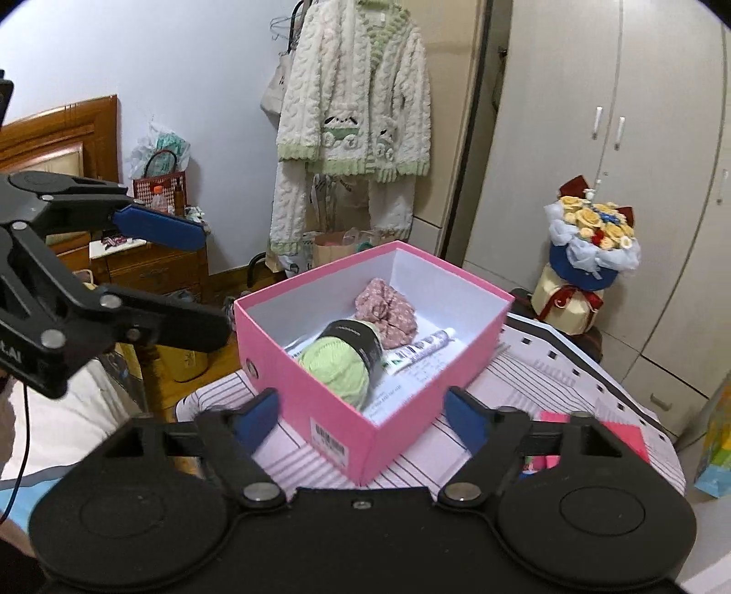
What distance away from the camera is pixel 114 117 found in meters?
0.901

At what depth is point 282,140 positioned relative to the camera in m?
0.905

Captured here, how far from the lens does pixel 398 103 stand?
1.023 meters

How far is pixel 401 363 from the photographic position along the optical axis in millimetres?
449

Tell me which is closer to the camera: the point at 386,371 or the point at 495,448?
the point at 495,448

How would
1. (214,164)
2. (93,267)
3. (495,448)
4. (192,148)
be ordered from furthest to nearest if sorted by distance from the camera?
(214,164)
(192,148)
(93,267)
(495,448)

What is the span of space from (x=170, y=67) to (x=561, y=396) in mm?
1654

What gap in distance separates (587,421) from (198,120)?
1599 mm

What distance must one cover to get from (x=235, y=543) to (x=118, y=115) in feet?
5.098

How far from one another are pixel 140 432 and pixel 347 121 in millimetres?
1077

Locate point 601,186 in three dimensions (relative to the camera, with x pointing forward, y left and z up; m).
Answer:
(0.754, -0.698, 0.379)

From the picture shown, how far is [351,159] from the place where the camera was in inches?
39.70

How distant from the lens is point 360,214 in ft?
4.973

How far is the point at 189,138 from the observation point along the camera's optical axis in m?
1.193

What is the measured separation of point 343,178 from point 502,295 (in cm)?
124.9

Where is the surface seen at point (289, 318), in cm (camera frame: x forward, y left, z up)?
(41.7, 8.9, -0.2)

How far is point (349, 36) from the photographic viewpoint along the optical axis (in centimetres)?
78.2

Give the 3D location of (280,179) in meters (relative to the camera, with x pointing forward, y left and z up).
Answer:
(1.036, 0.265, 0.451)

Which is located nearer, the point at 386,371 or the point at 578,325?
the point at 386,371

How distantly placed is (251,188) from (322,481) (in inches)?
60.73

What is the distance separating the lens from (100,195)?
5.32 inches

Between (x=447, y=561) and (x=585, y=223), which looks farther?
(x=585, y=223)

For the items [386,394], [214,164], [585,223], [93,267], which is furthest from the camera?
[214,164]
